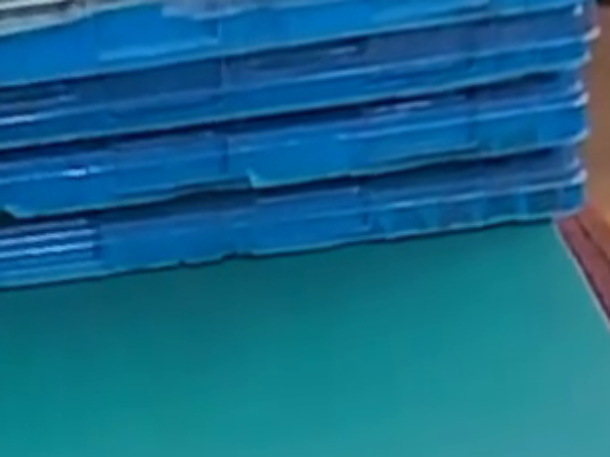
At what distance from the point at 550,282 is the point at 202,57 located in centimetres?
23.1

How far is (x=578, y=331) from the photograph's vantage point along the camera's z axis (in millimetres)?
682

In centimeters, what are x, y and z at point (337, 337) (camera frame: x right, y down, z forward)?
(1.5, 5.3, 64.6)

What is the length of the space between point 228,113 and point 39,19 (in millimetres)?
94

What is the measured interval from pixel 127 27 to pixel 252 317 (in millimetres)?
177

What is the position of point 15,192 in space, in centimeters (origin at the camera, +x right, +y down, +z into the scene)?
(-12.3, -1.5, 54.1)

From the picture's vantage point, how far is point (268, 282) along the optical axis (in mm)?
605

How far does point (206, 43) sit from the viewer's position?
511 mm

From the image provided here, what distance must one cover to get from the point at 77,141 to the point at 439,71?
0.15m

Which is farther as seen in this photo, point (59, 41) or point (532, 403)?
point (532, 403)

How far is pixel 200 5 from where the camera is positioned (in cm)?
50.5

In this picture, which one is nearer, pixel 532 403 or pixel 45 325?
pixel 45 325

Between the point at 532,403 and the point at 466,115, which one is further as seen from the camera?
the point at 532,403

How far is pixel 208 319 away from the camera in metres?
0.62

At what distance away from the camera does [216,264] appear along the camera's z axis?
1.925ft

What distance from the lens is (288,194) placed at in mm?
576

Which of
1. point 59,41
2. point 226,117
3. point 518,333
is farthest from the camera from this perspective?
point 518,333

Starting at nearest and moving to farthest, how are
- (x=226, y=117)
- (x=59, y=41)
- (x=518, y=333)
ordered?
(x=59, y=41), (x=226, y=117), (x=518, y=333)

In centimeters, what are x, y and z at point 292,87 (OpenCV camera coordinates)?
(-0.5, -5.8, 54.2)

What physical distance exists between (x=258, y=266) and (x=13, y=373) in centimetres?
13.4

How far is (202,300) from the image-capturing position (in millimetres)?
604

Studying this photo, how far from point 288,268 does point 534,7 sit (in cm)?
15.6

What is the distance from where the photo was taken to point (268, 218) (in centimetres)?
57.8
